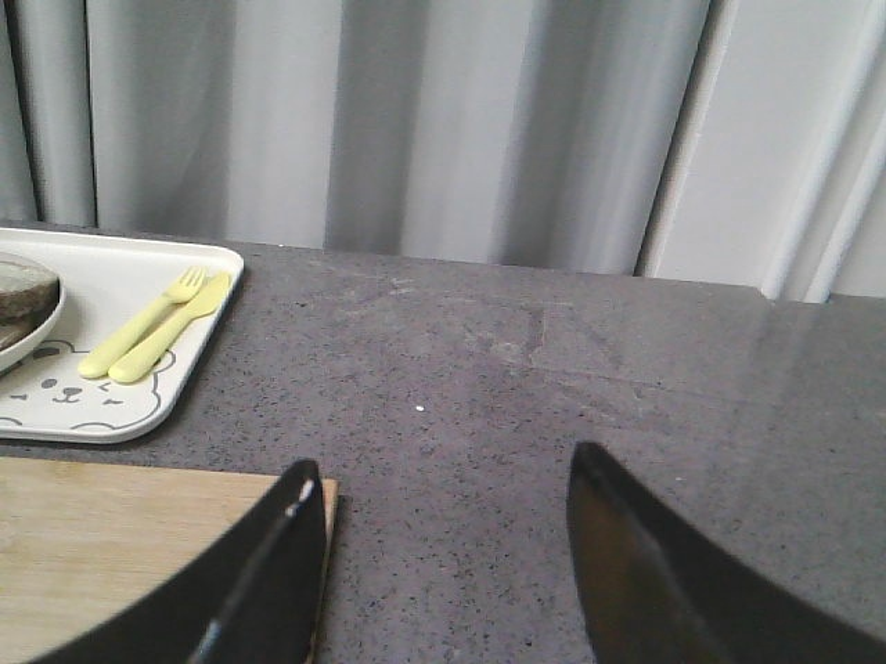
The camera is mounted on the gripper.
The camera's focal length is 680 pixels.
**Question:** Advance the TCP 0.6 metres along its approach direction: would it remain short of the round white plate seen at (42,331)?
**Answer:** No.

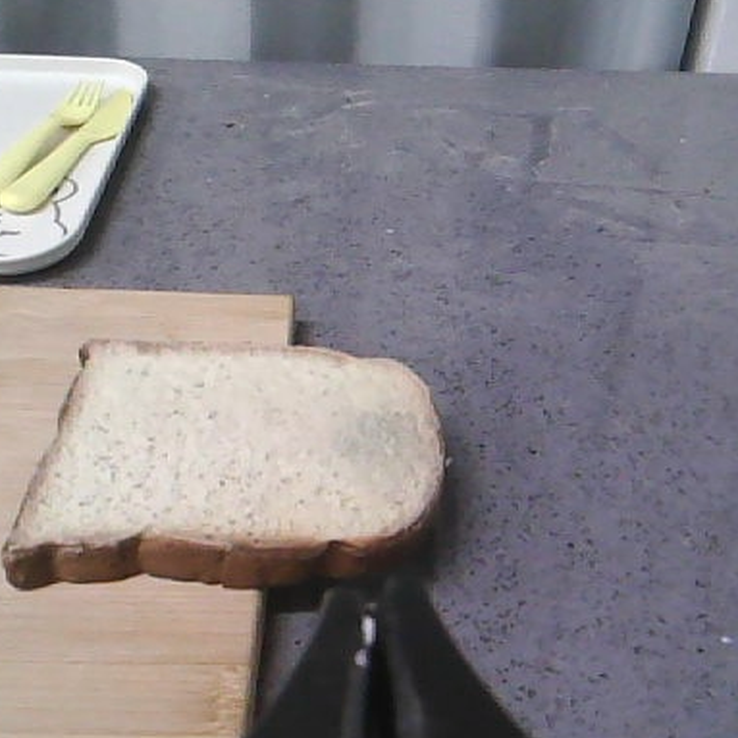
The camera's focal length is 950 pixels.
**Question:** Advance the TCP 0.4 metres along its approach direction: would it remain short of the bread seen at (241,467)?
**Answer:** No.

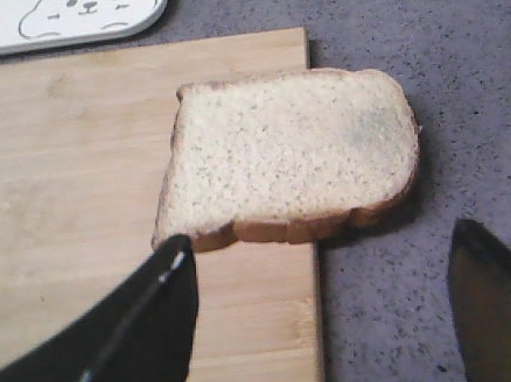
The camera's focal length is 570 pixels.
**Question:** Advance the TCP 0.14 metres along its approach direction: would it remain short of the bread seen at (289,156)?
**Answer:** Yes.

